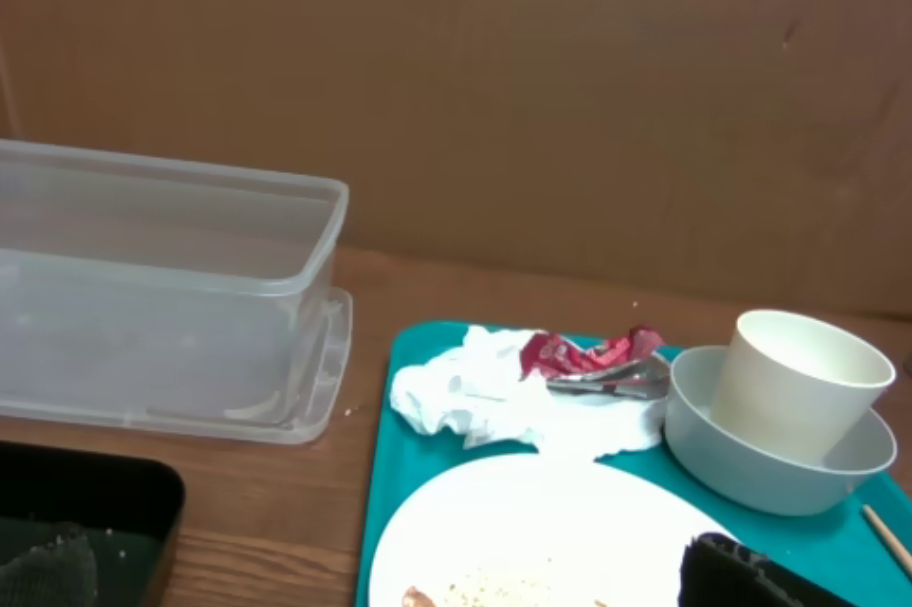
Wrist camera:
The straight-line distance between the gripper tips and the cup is 0.289 meters.
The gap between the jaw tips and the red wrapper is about 0.323 meters.
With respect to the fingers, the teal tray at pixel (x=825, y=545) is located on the right.
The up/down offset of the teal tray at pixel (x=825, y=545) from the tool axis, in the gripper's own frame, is 0.170 meters down.
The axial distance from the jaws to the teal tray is 0.175 meters.
